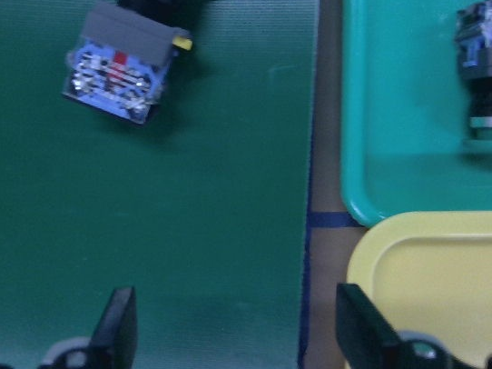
1. Which half of the frame is the better place to drop a tool that must not touch the part of the yellow tray at 422,264, left or right?
left
2. To back away from the green tray at 412,159, should the gripper move toward the left or right side of the image?
left
3. If this photo were mirrored left to right, would the part of the yellow tray at 422,264 end up on the left half?
yes
